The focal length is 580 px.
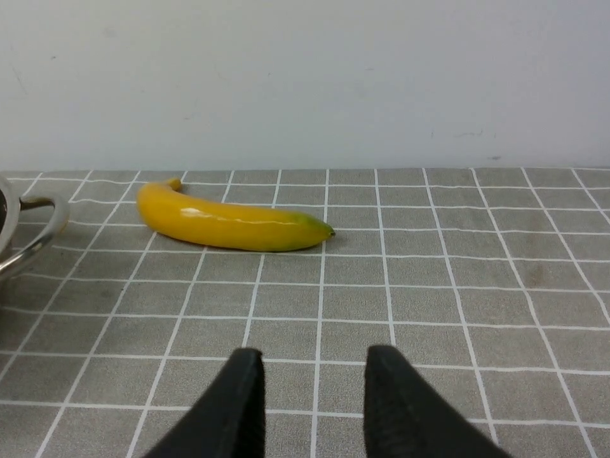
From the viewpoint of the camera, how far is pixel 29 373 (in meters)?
0.358

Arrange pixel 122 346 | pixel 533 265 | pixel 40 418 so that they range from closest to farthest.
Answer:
pixel 40 418, pixel 122 346, pixel 533 265

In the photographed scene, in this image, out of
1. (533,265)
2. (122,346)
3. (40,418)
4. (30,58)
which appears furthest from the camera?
(30,58)

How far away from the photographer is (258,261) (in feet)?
1.496

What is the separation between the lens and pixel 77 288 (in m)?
0.430

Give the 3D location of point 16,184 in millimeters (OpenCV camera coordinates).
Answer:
(-290, -44, 578)

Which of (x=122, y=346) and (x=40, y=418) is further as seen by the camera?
(x=122, y=346)

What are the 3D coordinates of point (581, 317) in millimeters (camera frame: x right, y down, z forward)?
(182, 58, 384)

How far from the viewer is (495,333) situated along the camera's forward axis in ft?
1.229

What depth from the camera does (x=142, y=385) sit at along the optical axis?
34.7 centimetres

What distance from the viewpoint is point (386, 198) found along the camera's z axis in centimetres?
54.2

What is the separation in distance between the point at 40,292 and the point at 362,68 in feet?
1.105

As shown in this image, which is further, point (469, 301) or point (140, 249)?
point (140, 249)

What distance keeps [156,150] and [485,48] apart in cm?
33.1

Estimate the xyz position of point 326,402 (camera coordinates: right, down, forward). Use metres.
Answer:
(0.013, 0.100, 0.329)

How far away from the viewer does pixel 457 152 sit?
1.914 ft

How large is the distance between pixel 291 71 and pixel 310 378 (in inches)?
12.14

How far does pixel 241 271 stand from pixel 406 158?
0.771 ft

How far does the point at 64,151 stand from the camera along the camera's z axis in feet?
1.955

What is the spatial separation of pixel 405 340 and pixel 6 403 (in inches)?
9.66

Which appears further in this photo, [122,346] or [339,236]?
[339,236]

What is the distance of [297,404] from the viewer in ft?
1.081

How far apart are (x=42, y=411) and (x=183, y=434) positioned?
295mm
